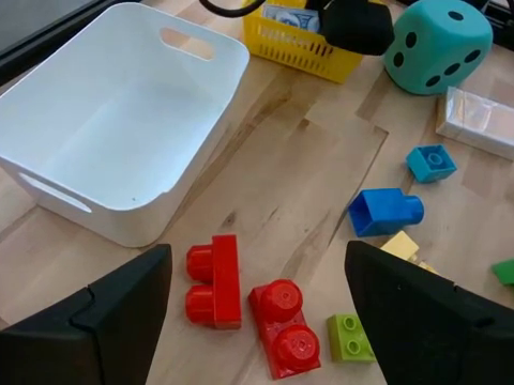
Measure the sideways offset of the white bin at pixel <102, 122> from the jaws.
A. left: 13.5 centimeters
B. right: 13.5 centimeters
A. left: 13.5 centimeters
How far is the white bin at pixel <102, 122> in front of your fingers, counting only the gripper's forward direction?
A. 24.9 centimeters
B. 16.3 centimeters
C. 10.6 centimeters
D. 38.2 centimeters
A. 24.9 centimeters
